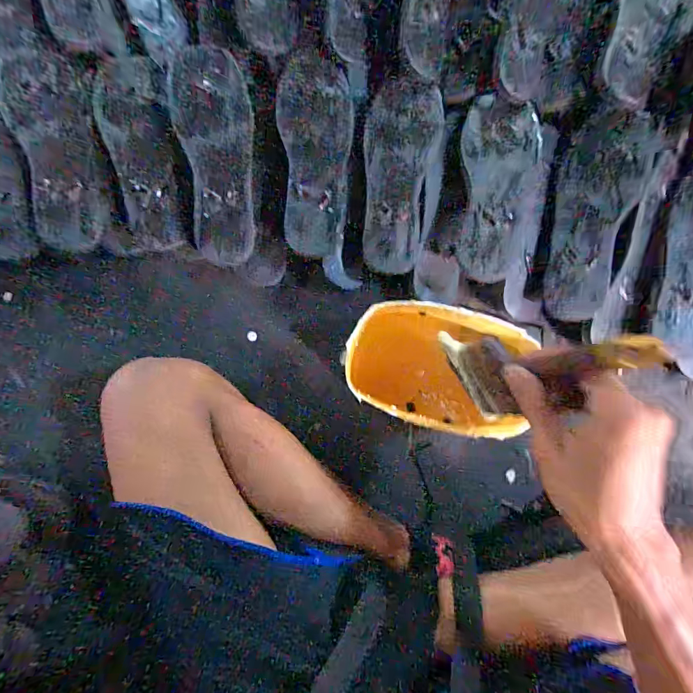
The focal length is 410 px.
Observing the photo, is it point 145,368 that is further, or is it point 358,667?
point 145,368

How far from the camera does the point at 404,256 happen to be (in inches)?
19.03

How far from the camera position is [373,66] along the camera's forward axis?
497mm

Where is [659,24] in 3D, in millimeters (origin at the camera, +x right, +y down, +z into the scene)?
(367, -377, 481)

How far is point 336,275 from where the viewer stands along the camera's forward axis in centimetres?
50.0

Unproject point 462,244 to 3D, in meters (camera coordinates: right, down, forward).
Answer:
(0.139, -0.122, 0.490)

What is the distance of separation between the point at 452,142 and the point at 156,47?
386 millimetres

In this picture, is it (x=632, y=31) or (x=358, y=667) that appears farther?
(x=632, y=31)

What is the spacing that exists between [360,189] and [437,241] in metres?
0.110

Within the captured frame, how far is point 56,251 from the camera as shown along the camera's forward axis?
1.498ft

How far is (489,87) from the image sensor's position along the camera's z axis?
19.58 inches

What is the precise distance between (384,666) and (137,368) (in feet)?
1.204

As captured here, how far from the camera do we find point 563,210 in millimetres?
488

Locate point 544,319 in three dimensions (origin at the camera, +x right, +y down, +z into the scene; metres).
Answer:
(0.233, -0.032, 0.483)

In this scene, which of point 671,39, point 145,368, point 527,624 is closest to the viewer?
point 527,624

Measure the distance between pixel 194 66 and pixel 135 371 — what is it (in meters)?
0.374

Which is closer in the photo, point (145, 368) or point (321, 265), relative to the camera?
point (145, 368)

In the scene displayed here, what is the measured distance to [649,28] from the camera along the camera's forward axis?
481 millimetres

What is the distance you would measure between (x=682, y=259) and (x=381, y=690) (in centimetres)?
54.5

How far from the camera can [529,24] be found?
0.475 metres

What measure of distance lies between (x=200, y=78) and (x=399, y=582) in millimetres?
608

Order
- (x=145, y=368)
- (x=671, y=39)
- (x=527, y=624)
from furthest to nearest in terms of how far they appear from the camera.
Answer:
(x=671, y=39)
(x=145, y=368)
(x=527, y=624)

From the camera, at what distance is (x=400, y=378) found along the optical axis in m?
0.459
